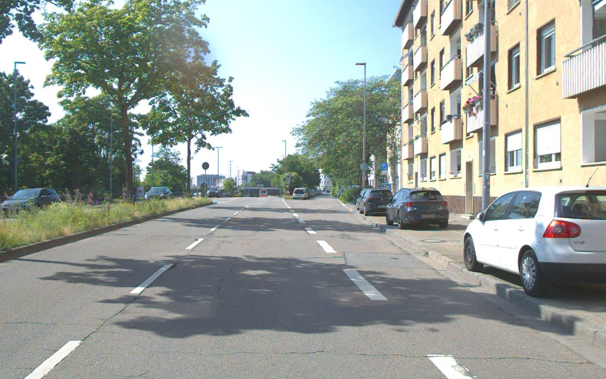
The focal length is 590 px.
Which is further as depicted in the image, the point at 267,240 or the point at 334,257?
the point at 267,240

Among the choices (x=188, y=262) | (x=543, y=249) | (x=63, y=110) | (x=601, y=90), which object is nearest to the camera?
(x=543, y=249)

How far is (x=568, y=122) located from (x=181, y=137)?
31606 mm

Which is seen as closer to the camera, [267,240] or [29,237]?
[29,237]

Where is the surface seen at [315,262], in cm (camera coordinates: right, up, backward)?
(25, -144, -1228)

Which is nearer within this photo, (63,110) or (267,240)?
(267,240)

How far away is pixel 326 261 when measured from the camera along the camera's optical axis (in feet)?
40.7

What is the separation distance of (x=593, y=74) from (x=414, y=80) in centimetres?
2917

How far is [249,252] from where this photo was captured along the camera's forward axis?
44.9 feet

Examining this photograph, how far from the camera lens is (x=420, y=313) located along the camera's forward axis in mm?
7443

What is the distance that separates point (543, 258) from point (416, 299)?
1.78 metres

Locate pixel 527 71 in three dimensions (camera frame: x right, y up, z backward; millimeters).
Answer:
(7444, 3745, -19661)

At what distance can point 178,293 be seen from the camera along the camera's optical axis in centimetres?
844

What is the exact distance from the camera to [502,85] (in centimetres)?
2222

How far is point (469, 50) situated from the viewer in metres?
25.4

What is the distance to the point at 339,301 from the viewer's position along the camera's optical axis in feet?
26.4

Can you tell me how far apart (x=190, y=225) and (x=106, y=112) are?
5833cm

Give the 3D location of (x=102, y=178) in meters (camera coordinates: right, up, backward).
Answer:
(-26.65, 1.42, -78.43)

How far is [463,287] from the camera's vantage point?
952cm

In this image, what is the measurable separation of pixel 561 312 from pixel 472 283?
2913 millimetres

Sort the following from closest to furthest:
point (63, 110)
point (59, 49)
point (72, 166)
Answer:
point (59, 49), point (72, 166), point (63, 110)

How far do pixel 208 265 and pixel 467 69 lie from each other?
65.9 ft

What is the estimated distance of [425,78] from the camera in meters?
40.8
